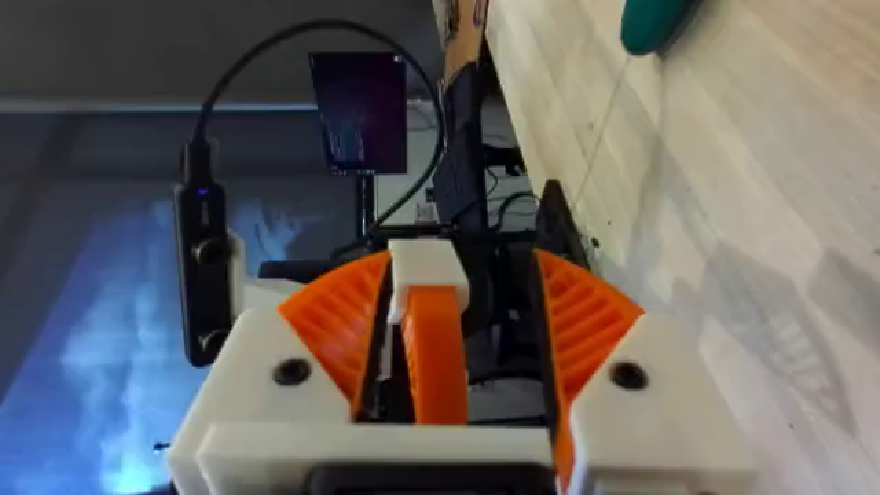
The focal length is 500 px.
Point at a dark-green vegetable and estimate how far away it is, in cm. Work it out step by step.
Location: (662, 21)
Endpoints: (620, 28), (681, 28)
Span in pixels = 681 - 620 = 61 px
Actual span: about 3.5 cm
Depth = focal length * actual span / span in pixels = 500 * 3.5 / 61 = 28.7 cm
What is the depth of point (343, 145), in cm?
218.7
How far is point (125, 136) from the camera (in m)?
3.19
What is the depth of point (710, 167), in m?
0.28
